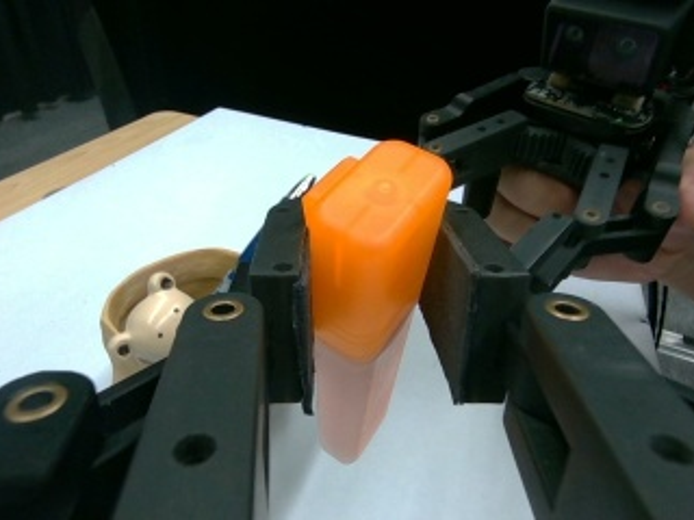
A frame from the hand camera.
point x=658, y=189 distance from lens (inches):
6.1
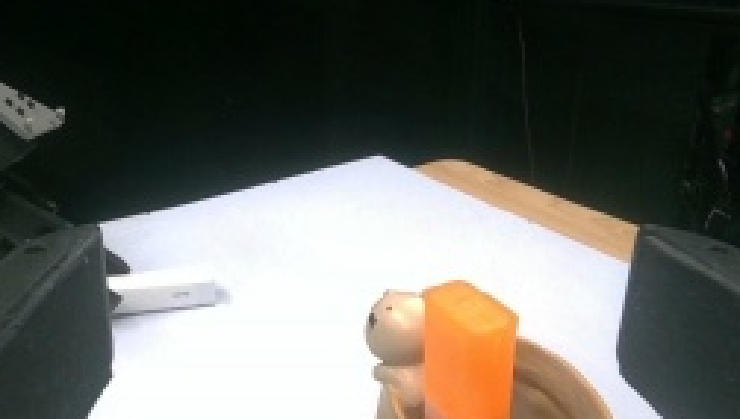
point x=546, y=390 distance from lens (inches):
9.2
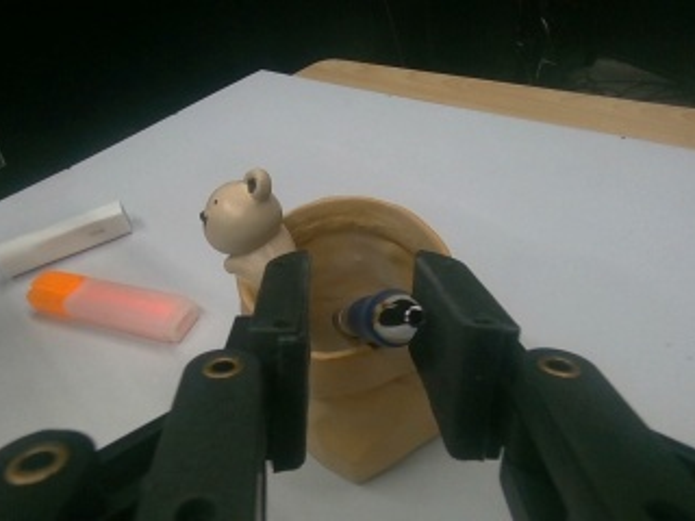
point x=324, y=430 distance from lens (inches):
5.9
